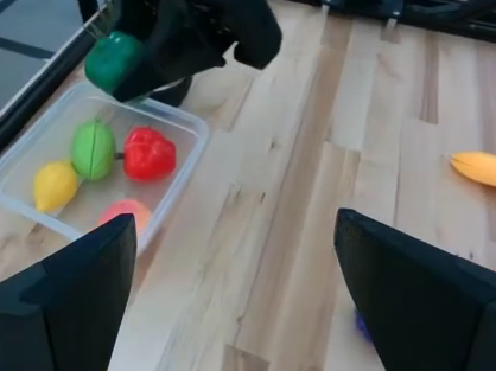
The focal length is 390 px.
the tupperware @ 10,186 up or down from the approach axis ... Down
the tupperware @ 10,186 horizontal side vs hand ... Left
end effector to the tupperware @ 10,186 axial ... 25 centimetres
